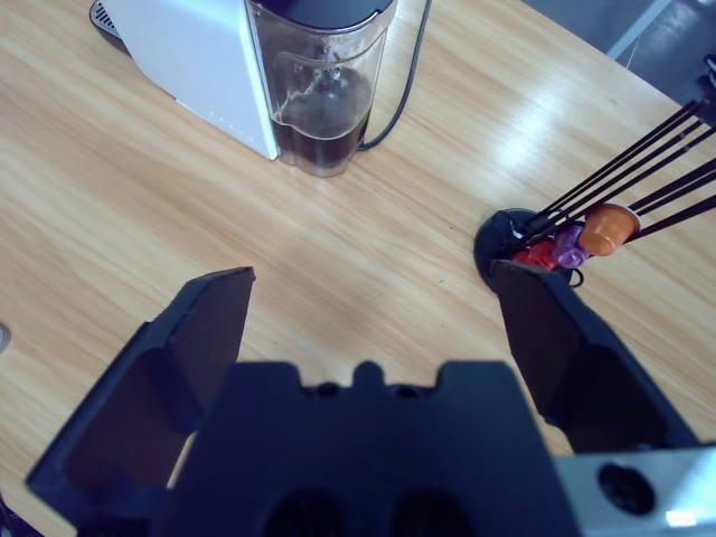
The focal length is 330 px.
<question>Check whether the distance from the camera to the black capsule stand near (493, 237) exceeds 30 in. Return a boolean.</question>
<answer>False</answer>
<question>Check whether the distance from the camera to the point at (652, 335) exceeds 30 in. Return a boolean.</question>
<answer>False</answer>
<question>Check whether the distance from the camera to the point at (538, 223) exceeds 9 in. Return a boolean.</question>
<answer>True</answer>
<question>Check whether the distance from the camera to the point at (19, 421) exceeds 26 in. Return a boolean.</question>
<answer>False</answer>
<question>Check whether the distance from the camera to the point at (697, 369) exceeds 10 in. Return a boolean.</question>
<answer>True</answer>
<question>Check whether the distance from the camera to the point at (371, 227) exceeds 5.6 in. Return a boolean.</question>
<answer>True</answer>
